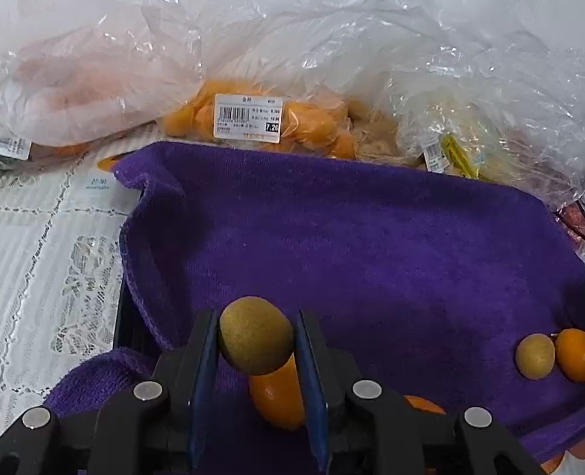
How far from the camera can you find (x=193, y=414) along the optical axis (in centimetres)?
7.1

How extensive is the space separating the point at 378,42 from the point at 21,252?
0.276m

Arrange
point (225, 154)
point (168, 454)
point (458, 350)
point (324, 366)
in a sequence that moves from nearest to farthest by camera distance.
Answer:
point (168, 454)
point (324, 366)
point (458, 350)
point (225, 154)

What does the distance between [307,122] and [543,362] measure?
24.3cm

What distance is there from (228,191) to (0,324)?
157 mm

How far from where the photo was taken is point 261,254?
215 mm

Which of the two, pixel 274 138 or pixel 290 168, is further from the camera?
pixel 274 138

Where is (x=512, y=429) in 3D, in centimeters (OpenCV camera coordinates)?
(12.5, 10.6, 15.9)

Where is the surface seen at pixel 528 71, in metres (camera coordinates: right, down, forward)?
(0.182, -0.121, 0.217)

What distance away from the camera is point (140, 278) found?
0.465 ft

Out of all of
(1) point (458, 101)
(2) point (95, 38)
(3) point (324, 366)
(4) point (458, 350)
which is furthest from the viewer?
(1) point (458, 101)

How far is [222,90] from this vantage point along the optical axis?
276 millimetres

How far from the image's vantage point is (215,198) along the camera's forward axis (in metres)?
0.228

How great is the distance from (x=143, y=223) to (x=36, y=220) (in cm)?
9.9

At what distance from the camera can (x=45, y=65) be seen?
0.170m

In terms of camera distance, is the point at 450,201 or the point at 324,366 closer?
the point at 324,366

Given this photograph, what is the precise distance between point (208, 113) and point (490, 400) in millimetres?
285

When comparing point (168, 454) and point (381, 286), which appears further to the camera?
point (381, 286)

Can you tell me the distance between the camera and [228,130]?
0.287 meters

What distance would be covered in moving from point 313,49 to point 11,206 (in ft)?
0.776

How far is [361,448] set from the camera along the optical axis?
2.61 inches

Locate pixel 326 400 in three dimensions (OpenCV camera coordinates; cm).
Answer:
(0.8, 3.5, 7.4)

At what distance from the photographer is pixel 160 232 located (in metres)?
0.175
